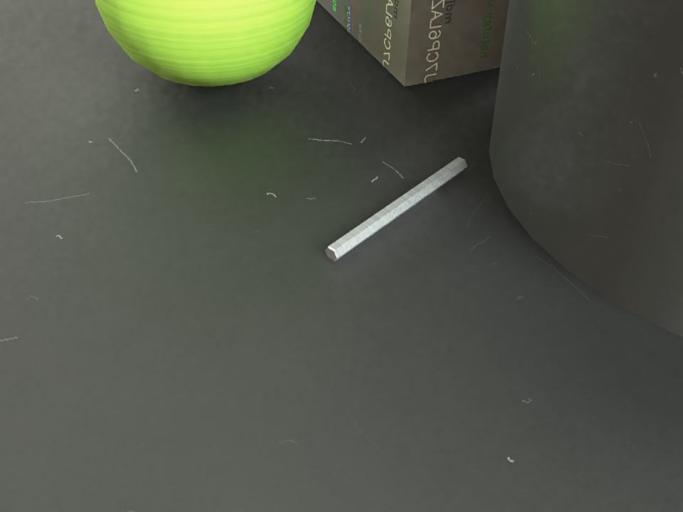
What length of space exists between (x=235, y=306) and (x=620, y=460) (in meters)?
0.107

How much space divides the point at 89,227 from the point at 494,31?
17.7 centimetres

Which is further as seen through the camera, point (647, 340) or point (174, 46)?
point (174, 46)

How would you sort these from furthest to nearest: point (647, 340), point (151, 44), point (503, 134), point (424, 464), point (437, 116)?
1. point (437, 116)
2. point (151, 44)
3. point (503, 134)
4. point (647, 340)
5. point (424, 464)

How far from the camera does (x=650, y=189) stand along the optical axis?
8.09 inches

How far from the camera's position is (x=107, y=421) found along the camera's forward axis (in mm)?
195

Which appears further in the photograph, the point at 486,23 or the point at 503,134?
the point at 486,23

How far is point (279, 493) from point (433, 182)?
12.4 centimetres

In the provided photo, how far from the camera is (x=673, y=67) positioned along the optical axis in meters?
0.186

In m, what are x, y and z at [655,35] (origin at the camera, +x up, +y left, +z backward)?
(0.050, -0.072, -0.187)

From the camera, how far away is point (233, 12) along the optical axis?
0.903ft

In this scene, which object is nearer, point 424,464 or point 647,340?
point 424,464

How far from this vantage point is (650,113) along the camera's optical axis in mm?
196

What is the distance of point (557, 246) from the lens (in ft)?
0.797

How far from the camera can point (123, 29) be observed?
0.286m

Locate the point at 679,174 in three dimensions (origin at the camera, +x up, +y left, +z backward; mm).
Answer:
(20, -82, -198)

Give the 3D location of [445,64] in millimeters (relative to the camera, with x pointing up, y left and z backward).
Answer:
(77, -42, -326)

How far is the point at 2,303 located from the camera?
22.5 centimetres

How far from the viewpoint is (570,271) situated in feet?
0.791

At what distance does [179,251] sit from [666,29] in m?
0.145

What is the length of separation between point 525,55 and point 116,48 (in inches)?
7.34

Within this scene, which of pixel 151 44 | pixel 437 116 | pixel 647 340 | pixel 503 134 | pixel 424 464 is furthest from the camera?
pixel 437 116
